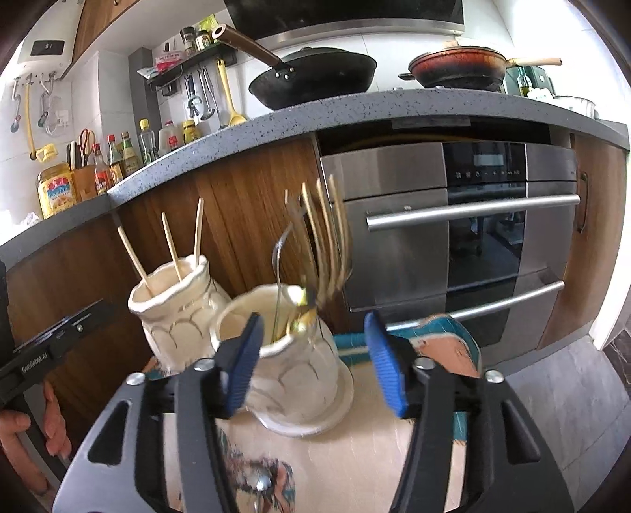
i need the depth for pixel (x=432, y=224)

Pixel (x=432, y=224) sits about 14.6 inches away.

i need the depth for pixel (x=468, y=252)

Pixel (x=468, y=252) sits about 15.2 inches away.

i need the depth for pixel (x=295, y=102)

Pixel (x=295, y=102) sits about 20.2 inches away.

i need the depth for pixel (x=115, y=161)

Pixel (x=115, y=161) sits about 22.1 inches away.

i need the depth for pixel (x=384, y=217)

Pixel (x=384, y=217) sits about 13.3 inches away.

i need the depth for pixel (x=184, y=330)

Pixel (x=184, y=330) sits about 6.3 inches away.

